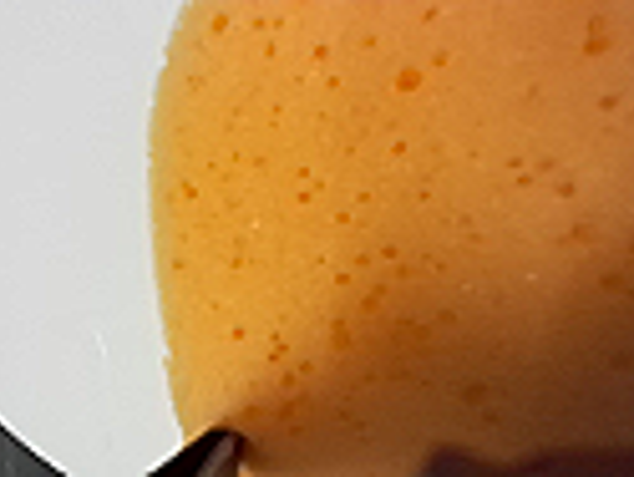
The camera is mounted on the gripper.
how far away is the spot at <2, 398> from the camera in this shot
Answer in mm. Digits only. 266
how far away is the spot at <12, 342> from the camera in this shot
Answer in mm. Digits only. 254
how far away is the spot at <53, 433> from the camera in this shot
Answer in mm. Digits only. 247
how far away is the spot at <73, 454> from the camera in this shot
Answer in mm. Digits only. 242
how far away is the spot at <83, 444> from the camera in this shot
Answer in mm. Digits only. 236
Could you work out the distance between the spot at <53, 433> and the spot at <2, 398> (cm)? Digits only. 4.9
